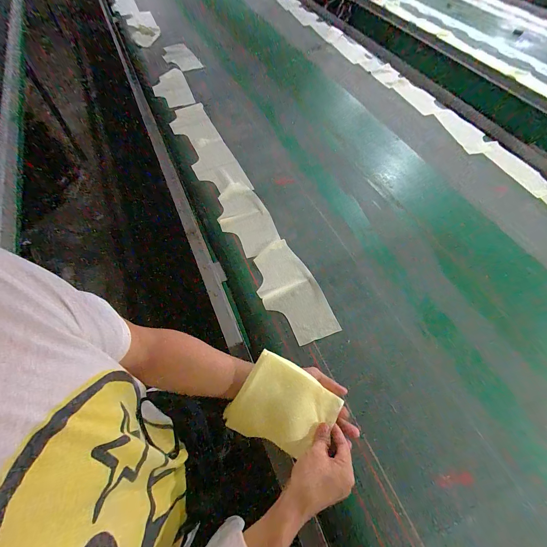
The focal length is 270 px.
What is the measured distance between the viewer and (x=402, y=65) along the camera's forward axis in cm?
171.4

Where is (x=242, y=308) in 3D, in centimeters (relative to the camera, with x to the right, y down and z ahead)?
(-7.9, 8.8, 68.5)

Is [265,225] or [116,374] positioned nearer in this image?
[116,374]

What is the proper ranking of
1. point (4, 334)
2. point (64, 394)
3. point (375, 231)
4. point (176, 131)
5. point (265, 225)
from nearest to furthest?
point (4, 334) < point (64, 394) < point (265, 225) < point (375, 231) < point (176, 131)

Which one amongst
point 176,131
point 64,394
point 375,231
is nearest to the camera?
point 64,394

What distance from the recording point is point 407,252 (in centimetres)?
93.1

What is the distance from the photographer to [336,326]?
0.653m

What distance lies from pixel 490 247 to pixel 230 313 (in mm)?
903

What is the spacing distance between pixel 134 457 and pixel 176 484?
0.497 feet

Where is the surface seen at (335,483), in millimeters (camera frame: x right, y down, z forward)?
(83, 281, 363)

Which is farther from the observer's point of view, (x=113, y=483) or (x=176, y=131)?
(x=176, y=131)

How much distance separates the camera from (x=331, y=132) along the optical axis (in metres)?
0.913

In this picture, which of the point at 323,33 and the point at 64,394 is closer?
the point at 64,394

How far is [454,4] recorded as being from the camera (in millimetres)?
1823

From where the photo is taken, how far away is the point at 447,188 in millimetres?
971

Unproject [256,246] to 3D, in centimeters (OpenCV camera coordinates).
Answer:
(-4.7, -7.5, 76.4)

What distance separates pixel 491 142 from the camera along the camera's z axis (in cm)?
104.5

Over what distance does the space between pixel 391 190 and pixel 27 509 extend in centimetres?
103.3

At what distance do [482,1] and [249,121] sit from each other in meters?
2.133

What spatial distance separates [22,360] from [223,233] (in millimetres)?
626

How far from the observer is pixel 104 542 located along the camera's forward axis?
255 millimetres

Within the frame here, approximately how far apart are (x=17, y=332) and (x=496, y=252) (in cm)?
119.3

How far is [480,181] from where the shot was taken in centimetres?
97.1
